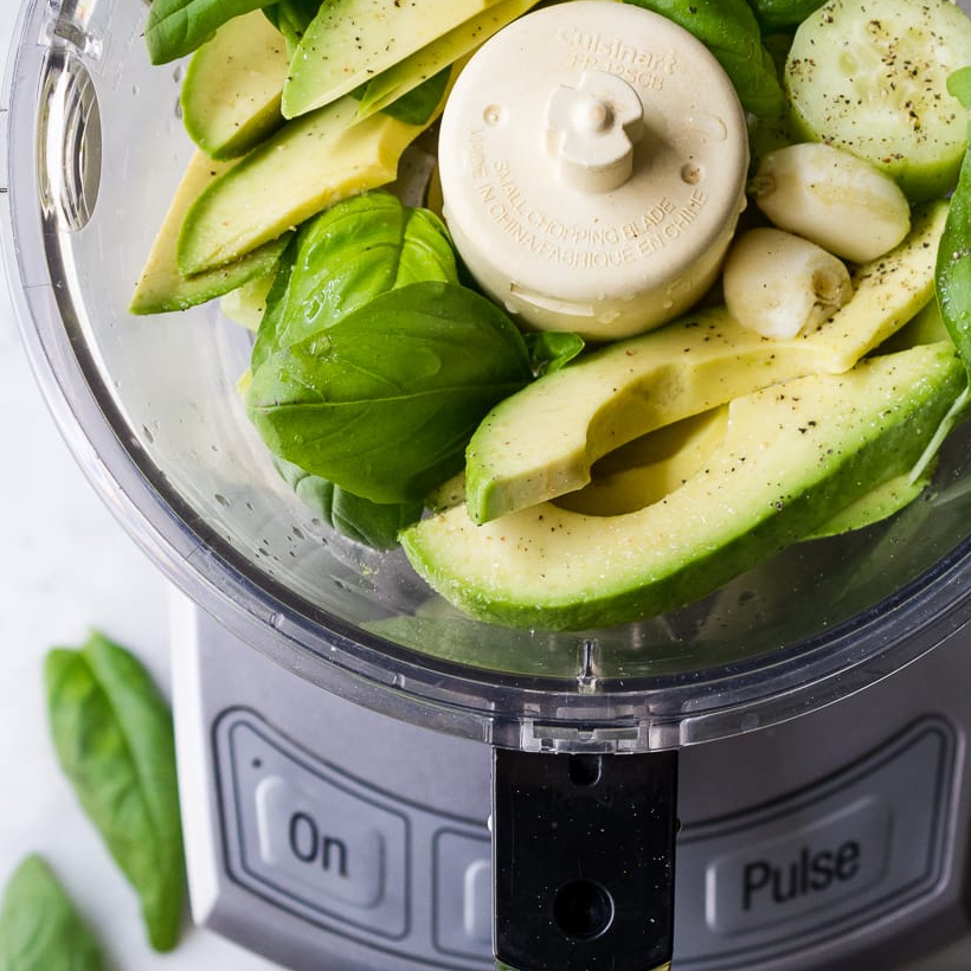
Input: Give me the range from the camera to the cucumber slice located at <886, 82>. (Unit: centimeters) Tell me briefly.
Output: I'd say 48.7 centimeters.
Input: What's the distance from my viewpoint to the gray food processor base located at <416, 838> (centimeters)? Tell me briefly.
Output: About 57.7 centimeters.
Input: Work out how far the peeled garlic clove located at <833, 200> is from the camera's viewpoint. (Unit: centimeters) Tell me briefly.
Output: I'd say 48.0 centimeters.
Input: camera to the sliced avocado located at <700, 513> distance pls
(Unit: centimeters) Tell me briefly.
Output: Maybe 45.6 centimeters.
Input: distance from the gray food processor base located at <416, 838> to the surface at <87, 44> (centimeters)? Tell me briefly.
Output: Close to 19.3 centimeters.
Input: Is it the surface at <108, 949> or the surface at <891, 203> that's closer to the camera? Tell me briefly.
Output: The surface at <891, 203> is in front.
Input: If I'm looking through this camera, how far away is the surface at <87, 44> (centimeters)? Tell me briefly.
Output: Close to 51.0 centimeters.
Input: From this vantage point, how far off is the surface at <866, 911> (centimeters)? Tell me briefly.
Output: The camera is 58.8 centimeters from the surface at <866, 911>.
